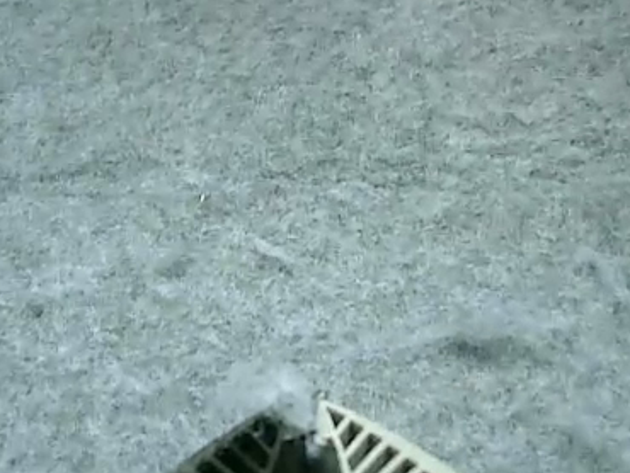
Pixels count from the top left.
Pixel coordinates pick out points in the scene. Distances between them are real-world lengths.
[INFO] point-to-point distance pixel [162, 85]–pixel [583, 155]: 12cm
[INFO] depth difference (pixel [162, 85] farther than pixel [562, 96]): 3cm
[INFO] spatial distance pixel [436, 199] to pixel [191, 196]: 7cm
